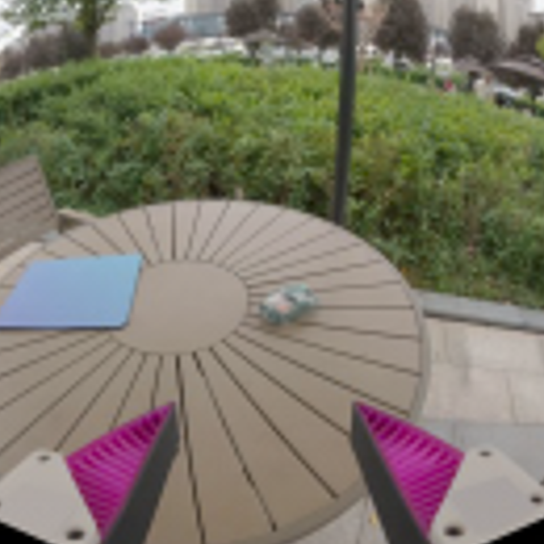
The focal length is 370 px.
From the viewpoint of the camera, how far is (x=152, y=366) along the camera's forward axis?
47.2 cm

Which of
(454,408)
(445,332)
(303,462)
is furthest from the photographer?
(445,332)

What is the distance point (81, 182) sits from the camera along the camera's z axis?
7.637 feet

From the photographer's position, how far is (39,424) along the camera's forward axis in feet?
1.203

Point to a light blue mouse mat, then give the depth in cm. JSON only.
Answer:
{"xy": [73, 295], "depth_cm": 58.0}

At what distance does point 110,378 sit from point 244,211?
54.2 cm

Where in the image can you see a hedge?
[428,161]

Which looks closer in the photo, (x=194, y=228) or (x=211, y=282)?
(x=211, y=282)

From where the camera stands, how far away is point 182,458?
36.7 centimetres

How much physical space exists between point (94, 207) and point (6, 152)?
103.6 cm

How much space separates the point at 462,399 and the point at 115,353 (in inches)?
55.12

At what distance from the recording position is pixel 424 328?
54.9 cm

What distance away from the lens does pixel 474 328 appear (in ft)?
5.540

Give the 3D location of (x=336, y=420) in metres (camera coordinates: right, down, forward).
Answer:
(0.079, 0.180, 0.416)

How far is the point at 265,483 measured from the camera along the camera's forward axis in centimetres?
34.7

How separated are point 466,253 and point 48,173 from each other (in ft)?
9.342

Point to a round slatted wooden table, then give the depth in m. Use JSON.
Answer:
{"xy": [198, 391], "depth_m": 0.447}

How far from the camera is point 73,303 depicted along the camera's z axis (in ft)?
1.842

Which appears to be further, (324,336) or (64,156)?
(64,156)

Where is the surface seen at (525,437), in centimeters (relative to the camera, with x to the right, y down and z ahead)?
(105.4, 68.7, 112.3)

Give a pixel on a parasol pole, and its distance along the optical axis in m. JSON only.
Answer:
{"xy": [349, 98], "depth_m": 1.031}
